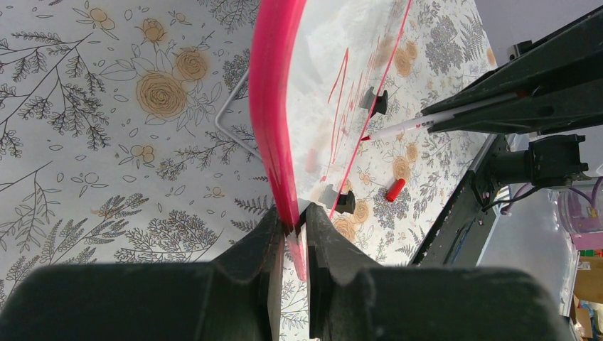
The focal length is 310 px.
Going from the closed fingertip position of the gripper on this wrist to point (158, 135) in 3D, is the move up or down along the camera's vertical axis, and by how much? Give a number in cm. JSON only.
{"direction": "up", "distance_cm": 5.0}

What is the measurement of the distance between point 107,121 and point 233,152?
0.339ft

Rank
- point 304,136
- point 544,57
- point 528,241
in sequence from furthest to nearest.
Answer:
1. point 528,241
2. point 544,57
3. point 304,136

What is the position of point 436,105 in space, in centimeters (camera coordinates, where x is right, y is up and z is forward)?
(10.8, 5.5, 24.4)

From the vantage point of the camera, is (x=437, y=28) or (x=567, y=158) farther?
(x=437, y=28)

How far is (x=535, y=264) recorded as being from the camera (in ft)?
2.345

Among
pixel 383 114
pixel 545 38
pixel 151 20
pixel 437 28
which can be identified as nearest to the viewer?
pixel 545 38

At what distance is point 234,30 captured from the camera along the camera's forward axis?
0.301m

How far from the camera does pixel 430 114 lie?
0.248 metres

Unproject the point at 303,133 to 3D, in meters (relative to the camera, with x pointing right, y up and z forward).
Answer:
(0.000, 0.016, 0.120)

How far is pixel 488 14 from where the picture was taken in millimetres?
701

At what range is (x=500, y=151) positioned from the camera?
63.5 cm

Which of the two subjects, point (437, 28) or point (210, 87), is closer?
point (210, 87)

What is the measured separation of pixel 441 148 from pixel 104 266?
551mm

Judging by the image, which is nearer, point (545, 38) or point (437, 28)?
point (545, 38)

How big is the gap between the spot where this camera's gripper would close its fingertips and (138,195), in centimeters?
15.2

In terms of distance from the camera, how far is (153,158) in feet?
0.802

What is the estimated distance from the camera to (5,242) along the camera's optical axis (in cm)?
18.8

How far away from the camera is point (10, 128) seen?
0.196 meters

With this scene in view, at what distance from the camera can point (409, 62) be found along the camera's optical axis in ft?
1.601

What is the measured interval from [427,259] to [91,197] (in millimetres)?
429

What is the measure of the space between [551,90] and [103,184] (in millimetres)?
328

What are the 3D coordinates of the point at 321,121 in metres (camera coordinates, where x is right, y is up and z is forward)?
(0.008, 0.023, 0.138)

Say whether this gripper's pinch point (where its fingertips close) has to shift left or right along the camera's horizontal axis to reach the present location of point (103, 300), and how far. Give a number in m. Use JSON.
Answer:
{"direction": "left", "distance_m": 0.018}

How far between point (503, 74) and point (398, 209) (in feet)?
0.800

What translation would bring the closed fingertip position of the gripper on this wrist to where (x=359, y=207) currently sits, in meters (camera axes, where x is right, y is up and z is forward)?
(0.072, -0.024, 0.231)

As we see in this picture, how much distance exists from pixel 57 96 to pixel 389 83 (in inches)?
15.31
